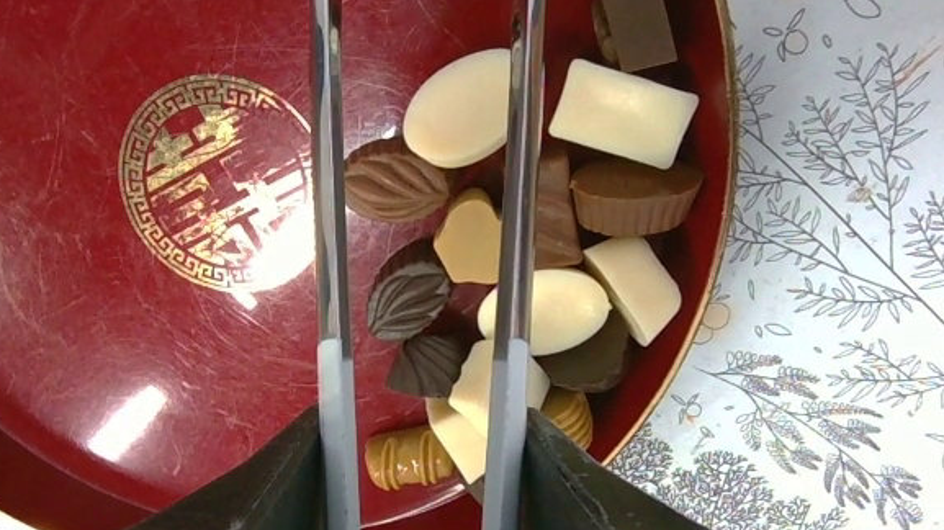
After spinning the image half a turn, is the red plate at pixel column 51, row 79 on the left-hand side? no
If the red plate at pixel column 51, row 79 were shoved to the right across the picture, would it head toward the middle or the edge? the middle
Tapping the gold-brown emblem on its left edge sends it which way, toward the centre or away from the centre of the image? toward the centre
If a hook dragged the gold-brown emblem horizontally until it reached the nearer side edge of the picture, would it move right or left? left
